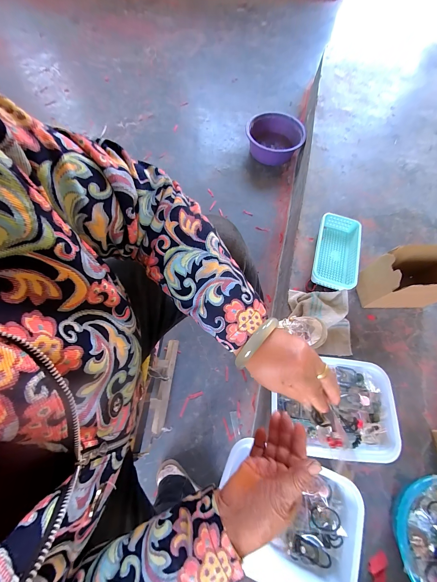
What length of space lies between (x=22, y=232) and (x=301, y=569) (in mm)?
743

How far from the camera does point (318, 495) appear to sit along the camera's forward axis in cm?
49.5

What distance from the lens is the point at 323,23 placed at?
5.105ft

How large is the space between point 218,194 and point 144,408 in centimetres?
96.6

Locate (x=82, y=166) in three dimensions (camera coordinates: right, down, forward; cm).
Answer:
(-11.6, -10.6, 19.2)

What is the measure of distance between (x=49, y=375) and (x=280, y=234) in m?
0.999

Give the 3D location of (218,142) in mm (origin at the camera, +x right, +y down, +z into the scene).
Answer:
(-1, -801, 1216)

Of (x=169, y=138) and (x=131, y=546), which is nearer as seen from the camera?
(x=131, y=546)

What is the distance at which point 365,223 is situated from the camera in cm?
80.9

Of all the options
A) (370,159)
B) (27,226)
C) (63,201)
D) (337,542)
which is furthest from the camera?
(370,159)

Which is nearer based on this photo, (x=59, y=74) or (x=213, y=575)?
(x=213, y=575)

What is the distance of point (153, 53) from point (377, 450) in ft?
7.637

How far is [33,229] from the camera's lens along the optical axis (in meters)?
0.151

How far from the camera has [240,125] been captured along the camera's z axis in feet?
4.130

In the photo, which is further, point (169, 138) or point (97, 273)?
point (169, 138)

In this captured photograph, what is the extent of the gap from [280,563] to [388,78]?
6.220 ft

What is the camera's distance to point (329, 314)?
0.651 metres

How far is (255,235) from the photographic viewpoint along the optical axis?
3.364ft

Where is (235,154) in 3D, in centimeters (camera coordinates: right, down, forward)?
(9.1, -72.0, 118.7)

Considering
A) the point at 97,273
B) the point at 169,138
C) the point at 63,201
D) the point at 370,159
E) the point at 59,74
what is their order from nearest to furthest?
1. the point at 63,201
2. the point at 97,273
3. the point at 370,159
4. the point at 169,138
5. the point at 59,74

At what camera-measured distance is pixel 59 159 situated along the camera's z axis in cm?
17.2

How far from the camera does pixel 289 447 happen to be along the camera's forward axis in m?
0.298

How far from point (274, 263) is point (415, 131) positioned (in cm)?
87.6
